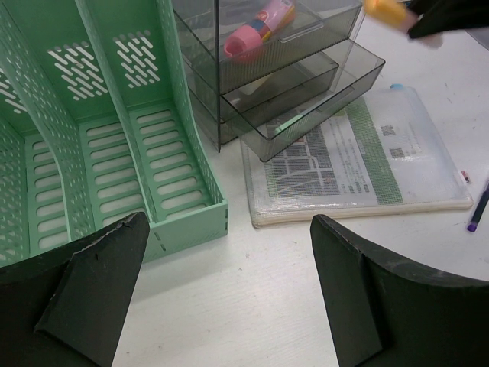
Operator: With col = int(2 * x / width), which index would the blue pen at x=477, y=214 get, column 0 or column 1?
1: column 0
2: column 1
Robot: 2
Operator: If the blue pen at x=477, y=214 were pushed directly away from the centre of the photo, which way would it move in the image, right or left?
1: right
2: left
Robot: 1
